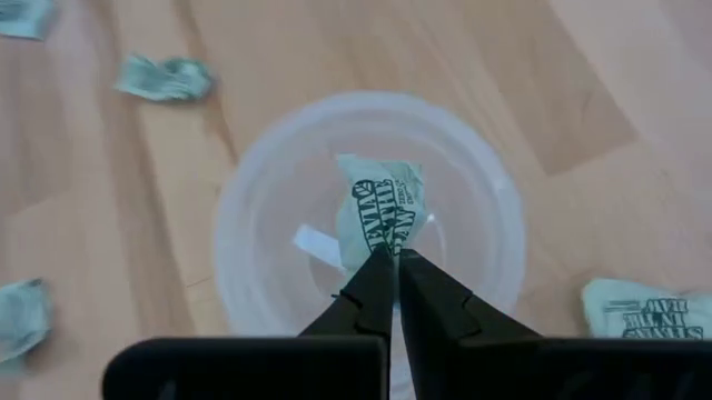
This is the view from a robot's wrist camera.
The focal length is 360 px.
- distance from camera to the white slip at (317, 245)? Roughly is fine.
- Roughly 18 cm
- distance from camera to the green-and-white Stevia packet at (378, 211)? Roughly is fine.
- Roughly 11 cm
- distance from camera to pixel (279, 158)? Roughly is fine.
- Roughly 19 cm
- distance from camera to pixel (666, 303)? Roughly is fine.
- Roughly 15 cm
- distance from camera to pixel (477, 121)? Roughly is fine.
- Roughly 18 cm
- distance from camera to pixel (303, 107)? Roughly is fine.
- Roughly 19 cm
